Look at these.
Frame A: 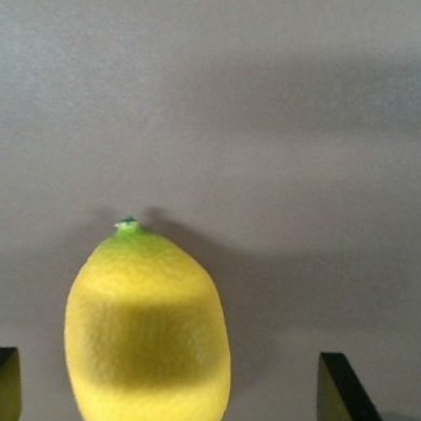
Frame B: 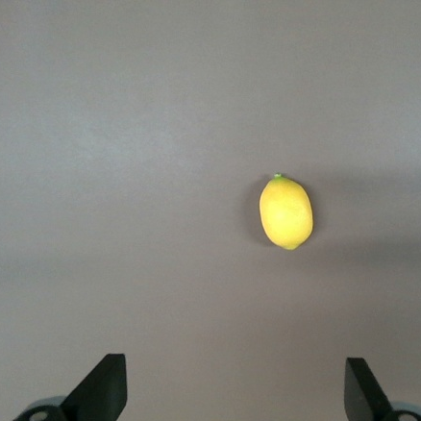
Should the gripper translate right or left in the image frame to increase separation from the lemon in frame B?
left
